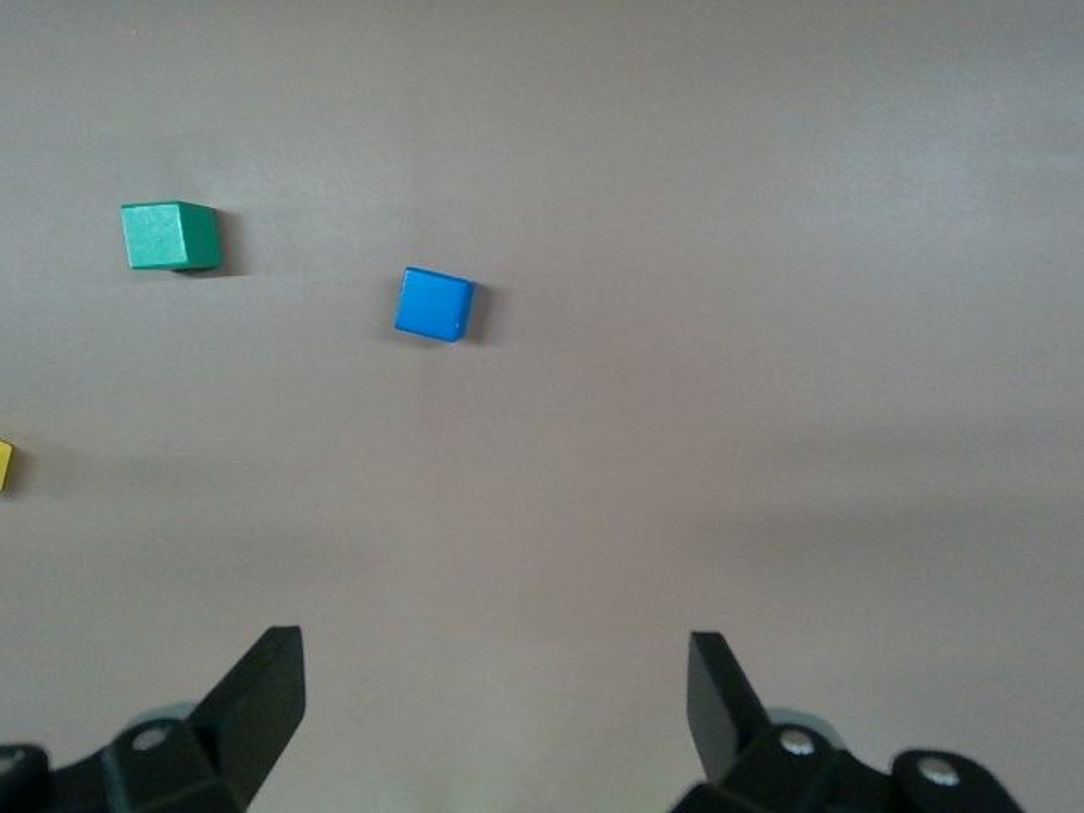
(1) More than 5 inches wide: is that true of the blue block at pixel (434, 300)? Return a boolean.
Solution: false
